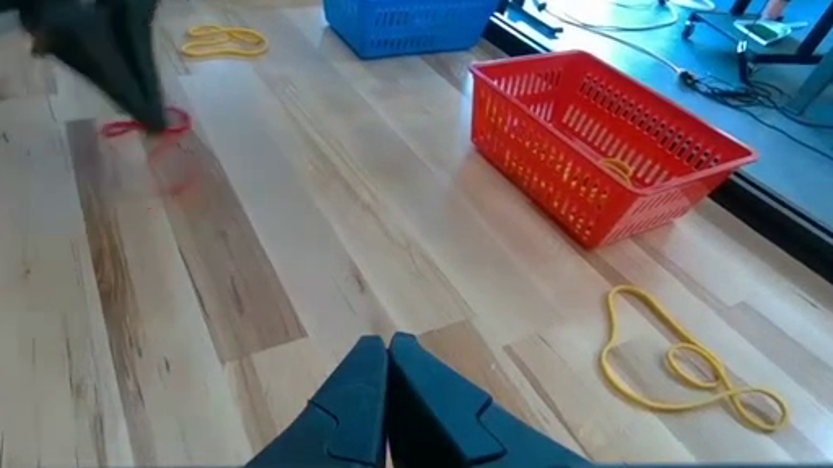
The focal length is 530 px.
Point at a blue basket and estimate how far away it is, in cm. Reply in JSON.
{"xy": [397, 13], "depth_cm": 45.4}
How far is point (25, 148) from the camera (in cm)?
33.8
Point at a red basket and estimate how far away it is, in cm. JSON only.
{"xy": [599, 179], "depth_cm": 29.4}
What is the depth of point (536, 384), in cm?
25.2
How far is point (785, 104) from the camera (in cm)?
256.2
